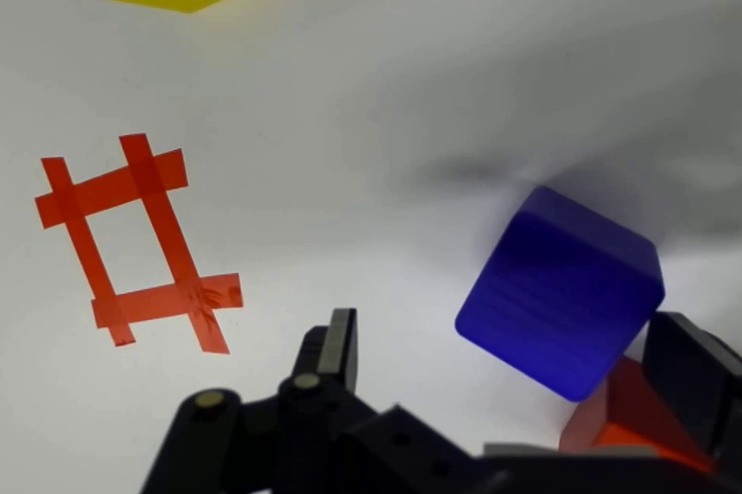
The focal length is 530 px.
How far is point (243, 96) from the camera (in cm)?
24.1
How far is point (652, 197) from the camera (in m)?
0.192
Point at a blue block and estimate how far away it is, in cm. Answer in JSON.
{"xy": [564, 300], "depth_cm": 16.4}
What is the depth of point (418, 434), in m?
0.092
